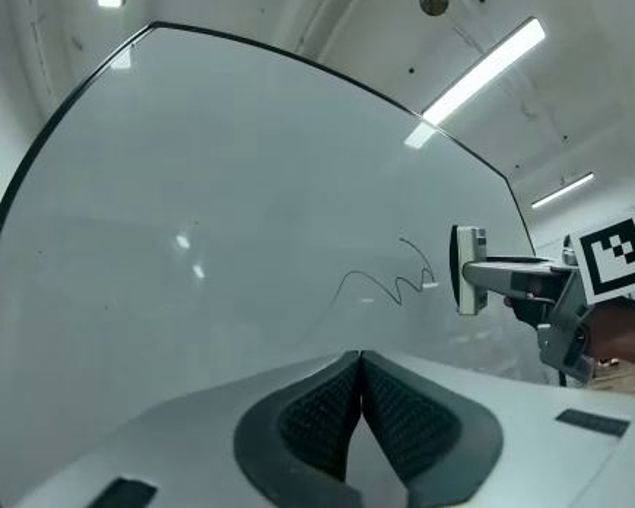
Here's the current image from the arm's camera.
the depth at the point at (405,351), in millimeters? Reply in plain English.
The point at (405,351) lies at roughly 249 mm from the camera.
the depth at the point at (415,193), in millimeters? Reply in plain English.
The point at (415,193) lies at roughly 370 mm from the camera.
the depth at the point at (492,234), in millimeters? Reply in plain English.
The point at (492,234) lies at roughly 456 mm from the camera.
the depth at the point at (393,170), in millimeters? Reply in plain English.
The point at (393,170) lies at roughly 369 mm from the camera.
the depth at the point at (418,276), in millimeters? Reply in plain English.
The point at (418,276) lies at roughly 300 mm from the camera.
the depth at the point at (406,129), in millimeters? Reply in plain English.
The point at (406,129) lies at roughly 456 mm from the camera.
